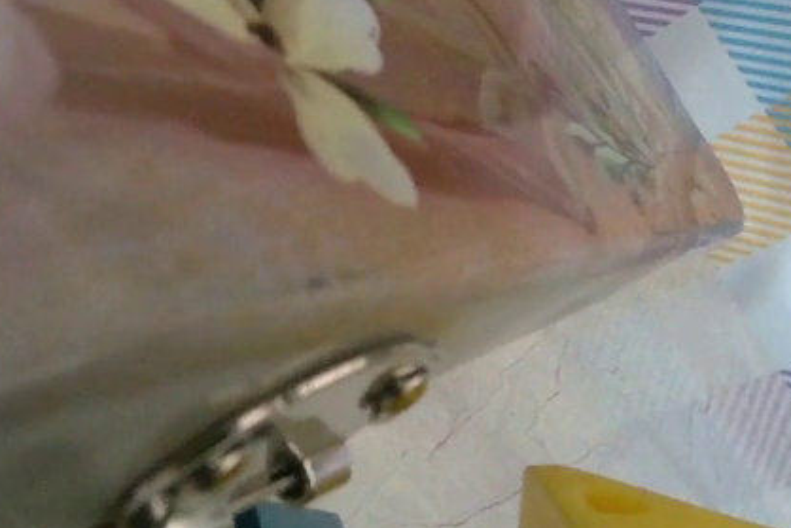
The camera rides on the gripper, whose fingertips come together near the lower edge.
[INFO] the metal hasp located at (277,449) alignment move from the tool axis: left: 0.9 cm / up: 2.7 cm
